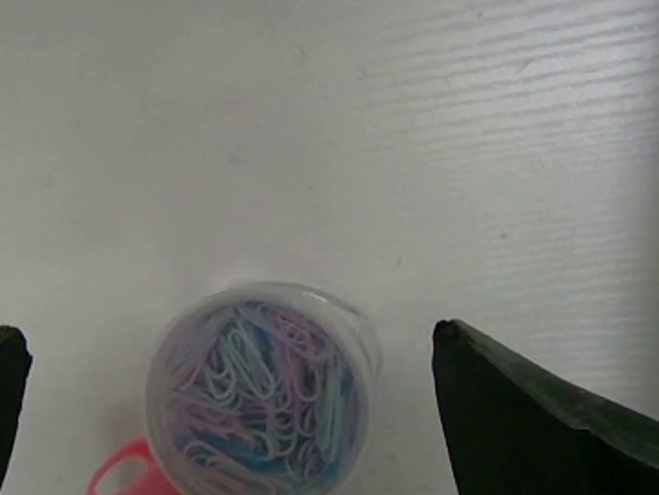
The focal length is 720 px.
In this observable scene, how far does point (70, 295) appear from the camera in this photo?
0.238m

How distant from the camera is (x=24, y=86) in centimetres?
23.7

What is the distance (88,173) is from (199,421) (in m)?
0.100

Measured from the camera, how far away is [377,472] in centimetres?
22.3

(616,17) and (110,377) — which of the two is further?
(110,377)

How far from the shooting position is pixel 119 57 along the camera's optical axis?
231 mm

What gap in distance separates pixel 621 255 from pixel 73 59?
18.1 centimetres

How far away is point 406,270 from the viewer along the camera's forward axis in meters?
0.219

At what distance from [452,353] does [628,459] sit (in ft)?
0.193

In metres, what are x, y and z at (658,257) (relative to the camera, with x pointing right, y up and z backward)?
(0.090, -0.003, -0.207)

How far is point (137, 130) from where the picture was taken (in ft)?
0.758

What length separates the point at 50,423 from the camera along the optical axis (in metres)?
0.241

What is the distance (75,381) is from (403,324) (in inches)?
4.42

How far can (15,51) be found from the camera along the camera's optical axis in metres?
0.237

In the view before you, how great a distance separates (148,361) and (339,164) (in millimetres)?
90

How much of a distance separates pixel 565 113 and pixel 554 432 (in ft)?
0.450

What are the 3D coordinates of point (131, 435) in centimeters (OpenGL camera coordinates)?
(-6.6, -6.3, -23.6)

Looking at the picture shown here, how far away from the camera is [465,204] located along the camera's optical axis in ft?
0.706

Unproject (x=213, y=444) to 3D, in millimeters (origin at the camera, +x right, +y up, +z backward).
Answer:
(-29, -50, -180)

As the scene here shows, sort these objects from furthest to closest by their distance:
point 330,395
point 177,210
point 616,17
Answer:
point 177,210 > point 616,17 > point 330,395

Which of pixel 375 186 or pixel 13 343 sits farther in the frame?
pixel 375 186

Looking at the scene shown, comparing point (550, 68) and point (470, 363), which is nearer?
point (470, 363)

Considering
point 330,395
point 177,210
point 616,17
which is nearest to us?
point 330,395
